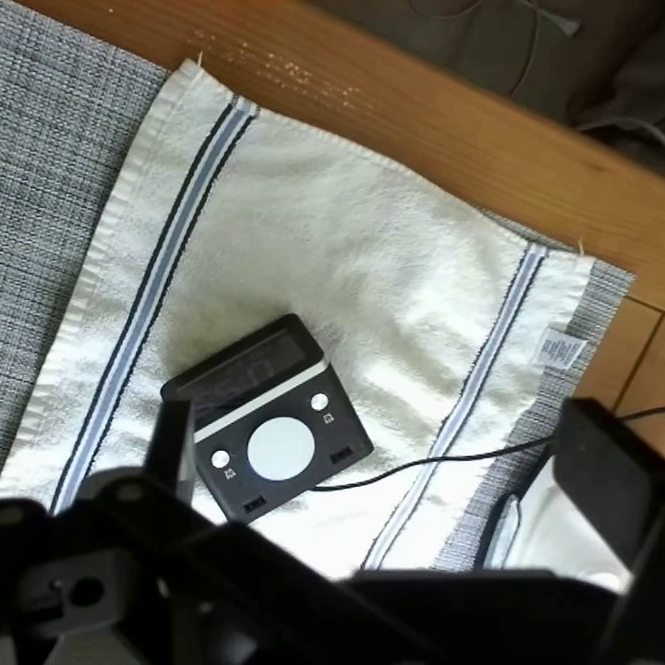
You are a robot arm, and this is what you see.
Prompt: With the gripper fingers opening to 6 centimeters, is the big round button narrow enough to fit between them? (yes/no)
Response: Yes

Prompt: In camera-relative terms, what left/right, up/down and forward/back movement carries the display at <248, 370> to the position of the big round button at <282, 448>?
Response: Right: 2.0 centimeters, down: 4.5 centimeters, back: 1.1 centimeters

